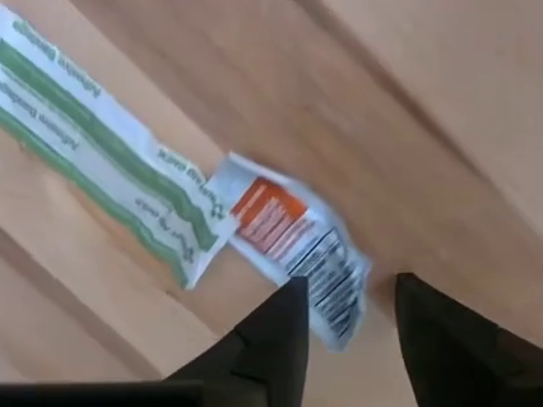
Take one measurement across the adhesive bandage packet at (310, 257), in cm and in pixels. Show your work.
Physical size ≈ 5.3 cm
Edge pixels: (222, 162), (363, 315)
Apparent size = sqrt((363 - 222)^2 + (315 - 162)^2) = 208 px
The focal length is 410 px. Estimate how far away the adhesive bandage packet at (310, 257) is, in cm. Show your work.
Depth = focal length * physical size / apparent size = 410 * 5.3 / 208 = 10.4 cm
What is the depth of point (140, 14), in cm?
9.0
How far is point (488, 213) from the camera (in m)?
0.087
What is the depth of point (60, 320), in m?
0.148
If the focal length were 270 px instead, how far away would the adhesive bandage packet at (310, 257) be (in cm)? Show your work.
Depth = focal length * physical size / apparent size = 270 * 5.3 / 208 = 6.9 cm
